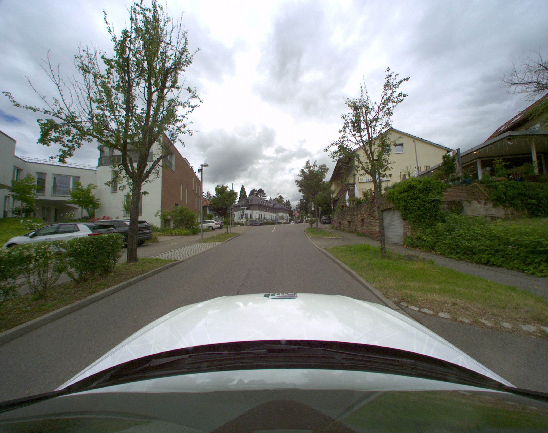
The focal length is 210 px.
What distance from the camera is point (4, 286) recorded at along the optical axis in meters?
3.46

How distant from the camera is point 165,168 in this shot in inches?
314

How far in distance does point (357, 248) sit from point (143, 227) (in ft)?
39.1

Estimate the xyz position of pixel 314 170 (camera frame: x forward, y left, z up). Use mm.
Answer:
(18948, -3398, 4089)

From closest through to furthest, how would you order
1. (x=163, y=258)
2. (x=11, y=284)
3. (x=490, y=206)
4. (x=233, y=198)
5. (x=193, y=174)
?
(x=11, y=284) < (x=163, y=258) < (x=490, y=206) < (x=233, y=198) < (x=193, y=174)

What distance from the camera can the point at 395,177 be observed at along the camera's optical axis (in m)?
23.7

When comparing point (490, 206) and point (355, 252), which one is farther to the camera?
point (490, 206)

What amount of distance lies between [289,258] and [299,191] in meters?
12.7

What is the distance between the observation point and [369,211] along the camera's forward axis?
573 inches

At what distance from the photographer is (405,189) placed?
31.9 feet

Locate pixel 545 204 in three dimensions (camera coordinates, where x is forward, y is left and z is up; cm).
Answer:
(922, -1203, 49)

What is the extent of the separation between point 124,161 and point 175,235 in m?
14.1

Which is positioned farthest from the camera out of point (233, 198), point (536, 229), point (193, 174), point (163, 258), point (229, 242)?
point (193, 174)

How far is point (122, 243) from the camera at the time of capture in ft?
19.5

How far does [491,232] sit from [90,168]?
3701 cm

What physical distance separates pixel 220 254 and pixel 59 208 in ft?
118

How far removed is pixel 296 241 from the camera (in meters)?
12.9

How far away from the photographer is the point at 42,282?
4.09 metres

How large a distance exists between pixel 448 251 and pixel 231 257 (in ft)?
26.2

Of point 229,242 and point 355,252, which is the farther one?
point 229,242

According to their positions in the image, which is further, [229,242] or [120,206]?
[120,206]

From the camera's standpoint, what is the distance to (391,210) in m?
12.1

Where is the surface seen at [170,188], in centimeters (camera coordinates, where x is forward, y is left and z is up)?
(2508, 1318, 327)
